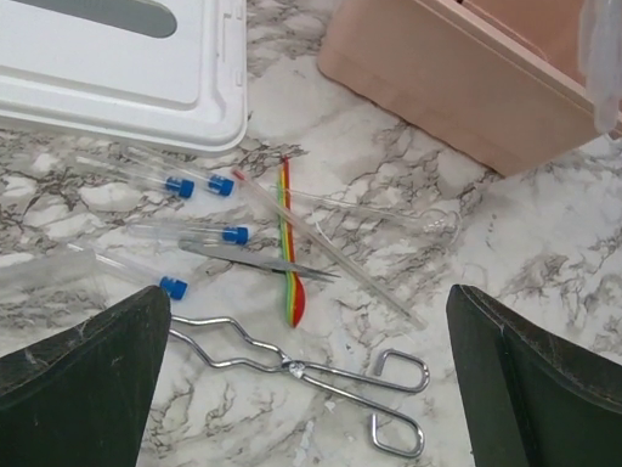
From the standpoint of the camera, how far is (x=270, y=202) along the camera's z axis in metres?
0.42

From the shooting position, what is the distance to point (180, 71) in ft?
1.37

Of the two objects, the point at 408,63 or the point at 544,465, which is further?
the point at 408,63

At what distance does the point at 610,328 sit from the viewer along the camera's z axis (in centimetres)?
53.5

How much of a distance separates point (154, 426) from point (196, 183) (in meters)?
0.17

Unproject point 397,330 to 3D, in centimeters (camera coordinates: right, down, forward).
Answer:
(7.1, 7.9, 42.8)

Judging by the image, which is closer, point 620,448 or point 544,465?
point 620,448

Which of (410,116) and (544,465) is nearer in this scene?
(544,465)

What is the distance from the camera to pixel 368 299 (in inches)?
16.81

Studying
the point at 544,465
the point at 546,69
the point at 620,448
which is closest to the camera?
the point at 620,448

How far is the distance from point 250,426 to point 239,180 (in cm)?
18.3

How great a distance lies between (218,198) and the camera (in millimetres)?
406

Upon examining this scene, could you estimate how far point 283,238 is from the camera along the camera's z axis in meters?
0.41

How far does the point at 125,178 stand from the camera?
0.38 metres

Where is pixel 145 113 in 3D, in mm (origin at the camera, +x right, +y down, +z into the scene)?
(-122, -88, 394)

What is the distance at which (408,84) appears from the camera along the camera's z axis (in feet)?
1.51

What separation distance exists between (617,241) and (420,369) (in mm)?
339

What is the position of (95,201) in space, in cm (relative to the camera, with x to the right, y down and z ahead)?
(-14.8, -2.2, 36.8)

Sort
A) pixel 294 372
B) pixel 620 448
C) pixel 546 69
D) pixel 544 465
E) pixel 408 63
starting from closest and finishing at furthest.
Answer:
1. pixel 620 448
2. pixel 544 465
3. pixel 294 372
4. pixel 546 69
5. pixel 408 63

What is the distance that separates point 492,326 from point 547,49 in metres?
0.59

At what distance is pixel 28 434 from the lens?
80 millimetres

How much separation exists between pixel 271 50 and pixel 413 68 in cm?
13.4

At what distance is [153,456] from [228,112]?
253mm
